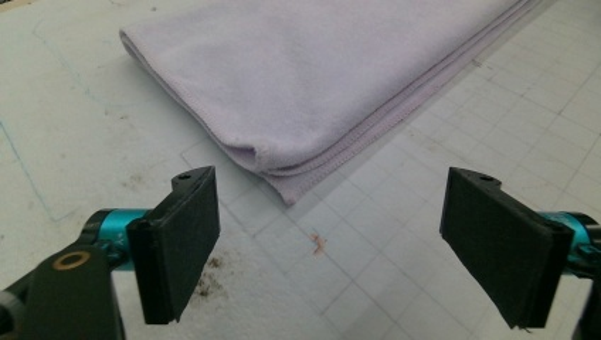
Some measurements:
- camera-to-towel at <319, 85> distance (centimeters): 19.8
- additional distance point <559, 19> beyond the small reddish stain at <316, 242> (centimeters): 11.9
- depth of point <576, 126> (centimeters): 19.3
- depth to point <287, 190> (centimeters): 16.5
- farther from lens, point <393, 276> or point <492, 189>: point <393, 276>
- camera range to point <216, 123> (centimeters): 18.0
